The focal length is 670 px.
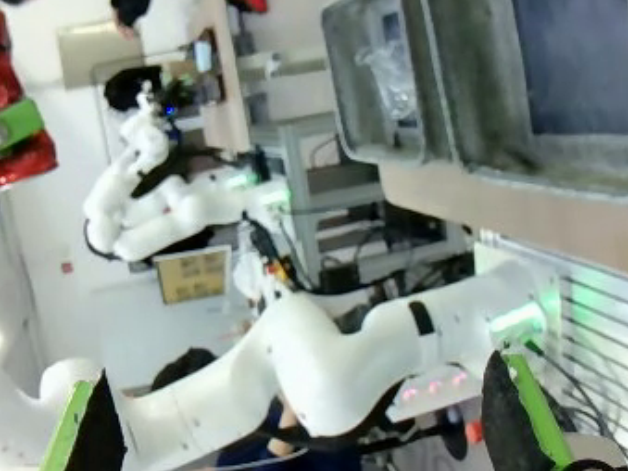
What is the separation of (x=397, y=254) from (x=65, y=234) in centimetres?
423.9

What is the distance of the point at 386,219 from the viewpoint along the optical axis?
2.816 m

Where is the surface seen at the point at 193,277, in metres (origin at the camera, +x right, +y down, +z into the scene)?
(-0.592, 0.208, 3.310)

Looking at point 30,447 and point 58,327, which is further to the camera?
point 58,327

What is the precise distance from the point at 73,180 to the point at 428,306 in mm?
5625

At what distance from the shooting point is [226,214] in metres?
2.419

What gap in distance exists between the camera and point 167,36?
6264 millimetres

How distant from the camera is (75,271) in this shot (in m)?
6.075

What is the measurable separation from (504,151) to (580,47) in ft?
0.489

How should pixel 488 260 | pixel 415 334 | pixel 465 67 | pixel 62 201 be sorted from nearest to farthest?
pixel 465 67, pixel 415 334, pixel 488 260, pixel 62 201

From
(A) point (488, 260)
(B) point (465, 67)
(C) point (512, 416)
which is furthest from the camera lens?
(A) point (488, 260)

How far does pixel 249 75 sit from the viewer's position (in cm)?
236.6

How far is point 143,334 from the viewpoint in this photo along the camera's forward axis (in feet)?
20.563

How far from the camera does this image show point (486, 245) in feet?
3.596

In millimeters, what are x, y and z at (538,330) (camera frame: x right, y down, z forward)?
(327, 140, 948)

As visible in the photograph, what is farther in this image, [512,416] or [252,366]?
[252,366]

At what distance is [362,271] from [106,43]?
14.960ft

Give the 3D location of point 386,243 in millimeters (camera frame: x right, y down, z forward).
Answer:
(302, 36, 2827)

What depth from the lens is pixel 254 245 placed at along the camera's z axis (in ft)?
9.245

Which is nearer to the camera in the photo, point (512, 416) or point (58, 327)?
point (512, 416)

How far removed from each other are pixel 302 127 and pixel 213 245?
3.047 ft

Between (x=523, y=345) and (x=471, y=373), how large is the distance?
87mm

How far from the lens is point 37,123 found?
0.428 meters
